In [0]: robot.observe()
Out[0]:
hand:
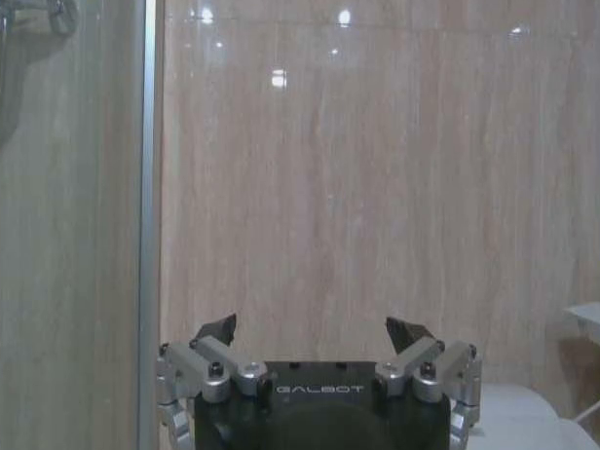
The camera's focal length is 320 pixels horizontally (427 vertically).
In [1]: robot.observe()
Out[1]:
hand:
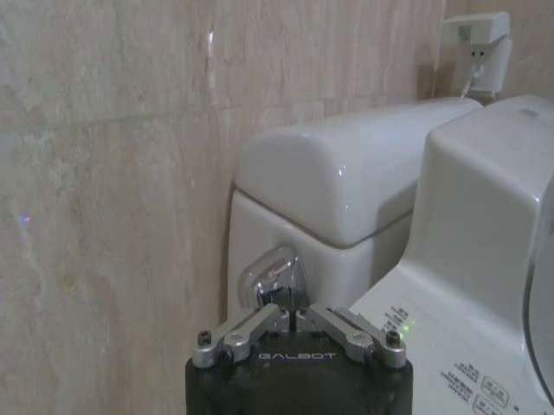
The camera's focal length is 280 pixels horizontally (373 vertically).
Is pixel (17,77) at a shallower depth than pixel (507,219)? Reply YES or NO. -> NO
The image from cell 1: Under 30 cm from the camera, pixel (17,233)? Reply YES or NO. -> YES
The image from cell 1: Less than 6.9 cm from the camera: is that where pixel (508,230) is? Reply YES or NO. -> NO
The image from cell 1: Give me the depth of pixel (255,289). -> About 22.2 cm
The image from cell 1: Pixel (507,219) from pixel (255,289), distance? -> About 16.9 cm
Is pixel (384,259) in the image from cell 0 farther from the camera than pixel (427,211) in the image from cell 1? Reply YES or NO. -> YES
